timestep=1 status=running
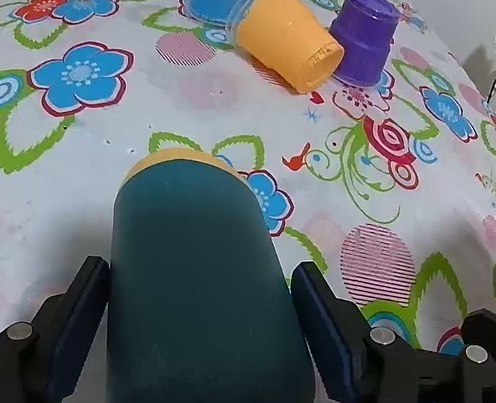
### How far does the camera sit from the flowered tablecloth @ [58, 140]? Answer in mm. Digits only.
198

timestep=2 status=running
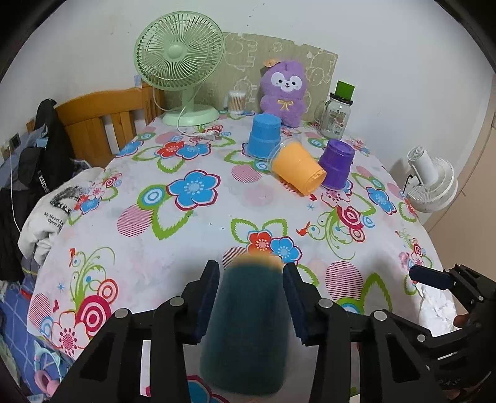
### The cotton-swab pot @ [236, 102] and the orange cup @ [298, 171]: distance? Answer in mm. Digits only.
395

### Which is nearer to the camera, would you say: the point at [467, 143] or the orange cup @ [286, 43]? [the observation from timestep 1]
orange cup @ [286, 43]

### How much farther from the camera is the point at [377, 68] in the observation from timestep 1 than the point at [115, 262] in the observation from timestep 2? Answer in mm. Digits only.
108

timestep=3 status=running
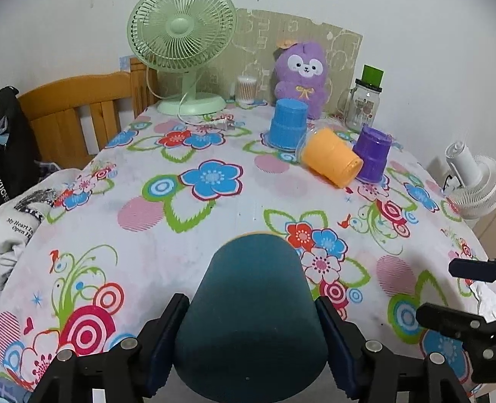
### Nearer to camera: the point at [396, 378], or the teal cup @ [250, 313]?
point at [396, 378]

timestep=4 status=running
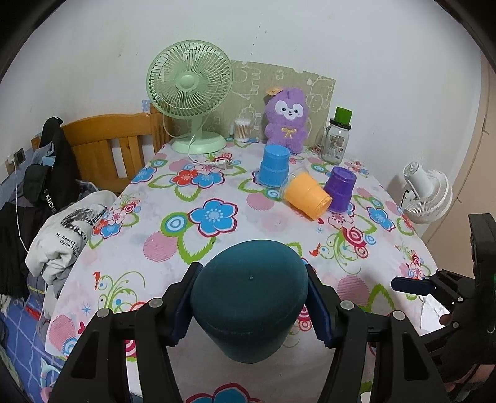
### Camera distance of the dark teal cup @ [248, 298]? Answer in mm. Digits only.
82

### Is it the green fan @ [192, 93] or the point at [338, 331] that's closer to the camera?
point at [338, 331]

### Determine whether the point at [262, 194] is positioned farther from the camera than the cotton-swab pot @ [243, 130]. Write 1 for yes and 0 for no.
0

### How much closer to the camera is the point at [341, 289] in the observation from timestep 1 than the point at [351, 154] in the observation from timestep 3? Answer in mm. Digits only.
110

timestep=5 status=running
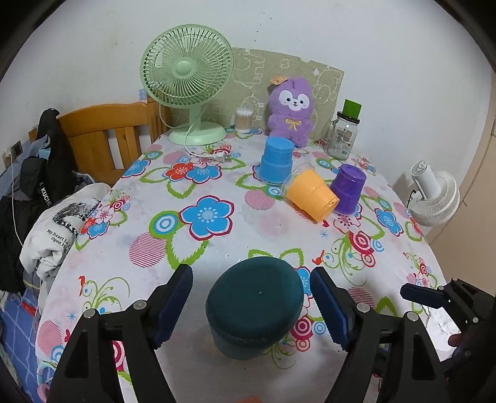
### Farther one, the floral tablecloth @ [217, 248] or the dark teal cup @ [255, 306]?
floral tablecloth

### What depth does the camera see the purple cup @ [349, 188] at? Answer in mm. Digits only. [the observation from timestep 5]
296

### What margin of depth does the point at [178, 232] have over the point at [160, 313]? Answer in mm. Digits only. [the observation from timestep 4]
216

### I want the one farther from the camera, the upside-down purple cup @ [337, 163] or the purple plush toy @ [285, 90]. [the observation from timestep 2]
purple plush toy

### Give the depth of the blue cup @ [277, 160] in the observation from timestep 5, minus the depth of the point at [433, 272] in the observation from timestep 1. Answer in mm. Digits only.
121

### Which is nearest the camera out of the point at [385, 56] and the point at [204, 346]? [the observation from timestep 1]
point at [204, 346]

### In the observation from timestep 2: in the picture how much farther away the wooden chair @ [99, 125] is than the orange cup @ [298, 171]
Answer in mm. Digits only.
253

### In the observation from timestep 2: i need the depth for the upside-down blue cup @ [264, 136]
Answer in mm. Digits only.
327

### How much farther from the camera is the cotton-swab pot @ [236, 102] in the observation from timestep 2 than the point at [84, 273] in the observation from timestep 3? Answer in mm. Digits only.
349

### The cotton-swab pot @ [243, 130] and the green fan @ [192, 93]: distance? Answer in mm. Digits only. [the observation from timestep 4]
252

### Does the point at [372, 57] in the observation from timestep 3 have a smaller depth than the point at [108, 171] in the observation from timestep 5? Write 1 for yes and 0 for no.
1

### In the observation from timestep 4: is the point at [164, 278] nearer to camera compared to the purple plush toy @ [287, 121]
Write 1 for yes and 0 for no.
1

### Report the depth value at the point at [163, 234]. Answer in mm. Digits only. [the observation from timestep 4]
280

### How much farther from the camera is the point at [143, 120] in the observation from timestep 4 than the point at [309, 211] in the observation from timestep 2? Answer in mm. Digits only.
259

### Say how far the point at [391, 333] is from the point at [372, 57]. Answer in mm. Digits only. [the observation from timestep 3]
720

